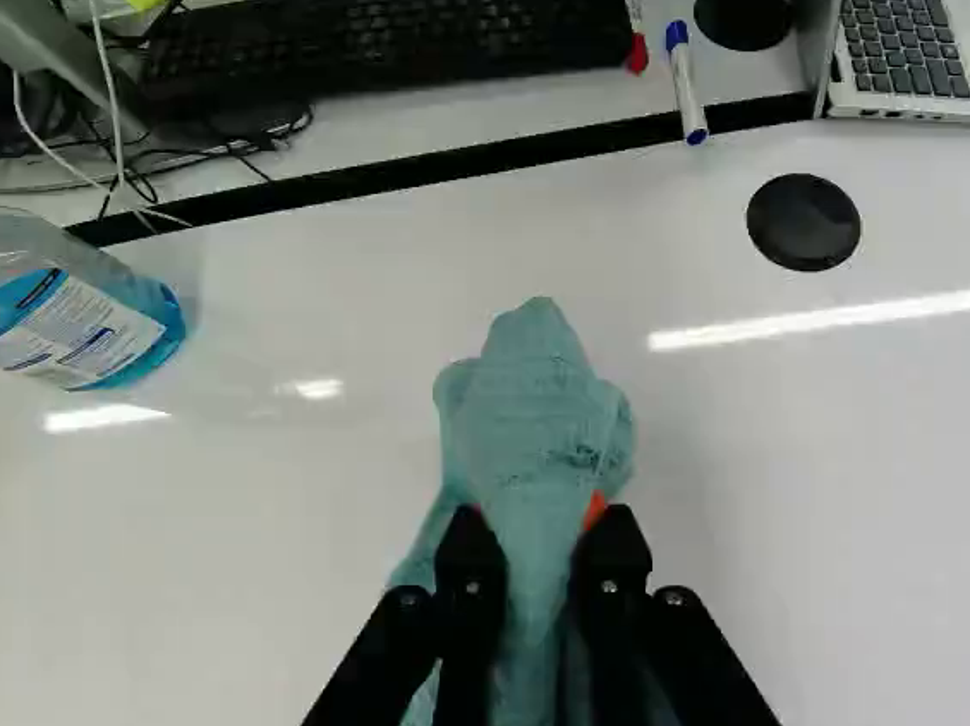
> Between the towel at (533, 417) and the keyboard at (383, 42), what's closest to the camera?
towel
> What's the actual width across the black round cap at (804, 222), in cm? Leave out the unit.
9.2
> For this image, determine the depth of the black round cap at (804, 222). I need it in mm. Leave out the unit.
333
